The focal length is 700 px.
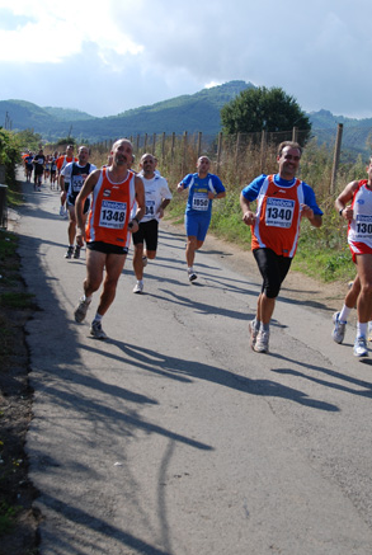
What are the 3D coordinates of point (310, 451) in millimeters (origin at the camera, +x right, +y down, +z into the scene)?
(827, 1155, 4654)

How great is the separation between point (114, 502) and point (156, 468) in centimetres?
51

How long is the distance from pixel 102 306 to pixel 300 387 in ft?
7.82

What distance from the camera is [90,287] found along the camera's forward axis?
7.39 m

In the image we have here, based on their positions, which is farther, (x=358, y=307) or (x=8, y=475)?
(x=358, y=307)

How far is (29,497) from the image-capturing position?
375 centimetres

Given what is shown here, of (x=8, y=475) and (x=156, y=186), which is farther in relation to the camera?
(x=156, y=186)

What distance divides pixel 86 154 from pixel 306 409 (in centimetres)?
845

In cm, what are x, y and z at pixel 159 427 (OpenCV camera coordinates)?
(-18, 104, 486)

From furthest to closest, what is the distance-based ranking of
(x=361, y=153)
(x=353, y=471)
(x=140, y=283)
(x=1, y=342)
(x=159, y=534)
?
(x=361, y=153) → (x=140, y=283) → (x=1, y=342) → (x=353, y=471) → (x=159, y=534)

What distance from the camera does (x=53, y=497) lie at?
375cm

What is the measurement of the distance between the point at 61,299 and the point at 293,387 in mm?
3959

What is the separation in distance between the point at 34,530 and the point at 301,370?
3.71 metres

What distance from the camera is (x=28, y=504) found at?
366 cm

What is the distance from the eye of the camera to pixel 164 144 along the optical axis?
1322 inches

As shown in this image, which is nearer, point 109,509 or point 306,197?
point 109,509

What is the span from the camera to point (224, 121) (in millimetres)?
69300

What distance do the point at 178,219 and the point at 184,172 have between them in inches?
193

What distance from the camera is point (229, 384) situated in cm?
602

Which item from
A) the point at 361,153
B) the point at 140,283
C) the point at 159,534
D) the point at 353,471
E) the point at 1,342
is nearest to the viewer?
the point at 159,534

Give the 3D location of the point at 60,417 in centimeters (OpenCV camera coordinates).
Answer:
(-87, 97, 489)

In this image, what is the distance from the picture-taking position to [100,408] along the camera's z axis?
5.13 metres

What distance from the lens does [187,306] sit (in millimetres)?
9406
